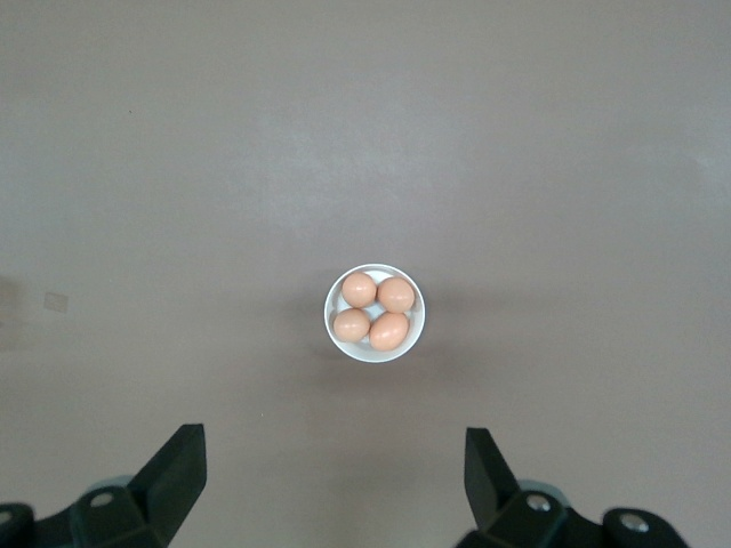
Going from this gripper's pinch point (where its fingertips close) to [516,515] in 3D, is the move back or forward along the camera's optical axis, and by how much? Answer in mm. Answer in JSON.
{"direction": "back", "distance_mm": 63}

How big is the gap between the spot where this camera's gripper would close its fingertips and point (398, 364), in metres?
0.43

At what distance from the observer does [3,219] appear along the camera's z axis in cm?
55.6

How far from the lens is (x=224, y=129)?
0.55 metres

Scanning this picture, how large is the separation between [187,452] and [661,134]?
64.0cm

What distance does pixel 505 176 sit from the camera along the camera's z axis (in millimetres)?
556

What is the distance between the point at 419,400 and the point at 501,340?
0.442 ft

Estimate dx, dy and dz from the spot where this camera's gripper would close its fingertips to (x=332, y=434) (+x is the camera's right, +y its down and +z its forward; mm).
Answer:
(-37, 154, 431)

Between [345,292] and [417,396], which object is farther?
[417,396]

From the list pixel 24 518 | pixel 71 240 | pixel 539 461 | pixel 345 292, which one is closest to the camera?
pixel 24 518

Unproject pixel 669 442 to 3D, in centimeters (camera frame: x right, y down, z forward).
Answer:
(41.4, 22.9, 60.2)

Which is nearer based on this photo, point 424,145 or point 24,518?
point 24,518

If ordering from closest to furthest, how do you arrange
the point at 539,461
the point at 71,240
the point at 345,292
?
1. the point at 345,292
2. the point at 71,240
3. the point at 539,461

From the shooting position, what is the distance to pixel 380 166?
55.3 centimetres

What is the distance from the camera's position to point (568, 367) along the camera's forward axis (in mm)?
588

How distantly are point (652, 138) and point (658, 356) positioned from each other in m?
0.29

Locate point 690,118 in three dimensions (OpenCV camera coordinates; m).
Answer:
(0.405, -0.198, 0.550)

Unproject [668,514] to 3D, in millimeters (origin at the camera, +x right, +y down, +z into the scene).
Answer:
(420, 334, 612)

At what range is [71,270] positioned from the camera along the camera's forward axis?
0.56 m

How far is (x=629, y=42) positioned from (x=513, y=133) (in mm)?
178

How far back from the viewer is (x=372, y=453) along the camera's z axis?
0.60m

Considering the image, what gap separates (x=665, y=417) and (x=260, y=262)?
0.58 metres

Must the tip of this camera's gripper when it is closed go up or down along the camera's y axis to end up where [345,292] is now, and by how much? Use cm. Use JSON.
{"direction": "up", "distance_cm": 4.0}

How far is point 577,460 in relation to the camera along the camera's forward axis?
60.3 cm

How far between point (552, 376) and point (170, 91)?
61.0 centimetres

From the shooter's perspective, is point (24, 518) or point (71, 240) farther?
point (71, 240)

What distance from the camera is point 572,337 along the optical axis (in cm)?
58.3
